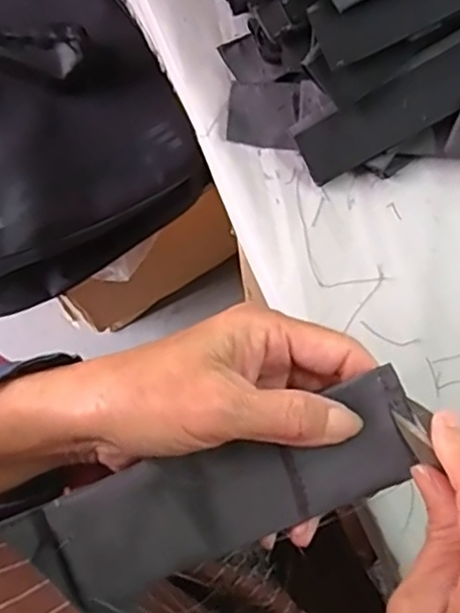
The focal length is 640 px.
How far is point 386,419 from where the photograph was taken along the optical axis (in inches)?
9.93

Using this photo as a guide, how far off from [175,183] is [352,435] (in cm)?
66.1

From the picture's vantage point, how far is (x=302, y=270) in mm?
402

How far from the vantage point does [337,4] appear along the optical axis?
0.376 m

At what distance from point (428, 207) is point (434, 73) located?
3.37 inches

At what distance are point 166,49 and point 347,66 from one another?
152mm

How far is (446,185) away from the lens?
1.368 feet

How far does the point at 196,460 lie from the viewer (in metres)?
0.263

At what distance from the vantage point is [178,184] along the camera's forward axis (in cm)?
87.1

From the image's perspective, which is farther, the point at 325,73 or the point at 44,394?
the point at 325,73

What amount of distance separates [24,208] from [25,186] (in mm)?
34

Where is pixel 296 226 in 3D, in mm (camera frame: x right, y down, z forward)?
(45, -53, 414)

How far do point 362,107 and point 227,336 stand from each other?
221mm

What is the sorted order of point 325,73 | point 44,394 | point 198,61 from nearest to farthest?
point 44,394, point 325,73, point 198,61

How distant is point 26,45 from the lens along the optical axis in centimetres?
83.0

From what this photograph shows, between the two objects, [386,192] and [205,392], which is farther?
[386,192]

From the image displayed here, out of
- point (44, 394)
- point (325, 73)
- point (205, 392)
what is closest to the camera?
point (205, 392)

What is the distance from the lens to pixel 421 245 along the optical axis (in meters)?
0.405

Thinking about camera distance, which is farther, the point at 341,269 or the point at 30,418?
the point at 341,269

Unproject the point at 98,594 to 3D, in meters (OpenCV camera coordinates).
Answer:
(-0.051, 0.114, 0.263)

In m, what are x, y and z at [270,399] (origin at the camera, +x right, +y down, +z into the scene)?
(0.016, 0.035, 0.241)

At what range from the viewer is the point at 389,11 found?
379mm

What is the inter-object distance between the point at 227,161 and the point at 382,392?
0.794ft
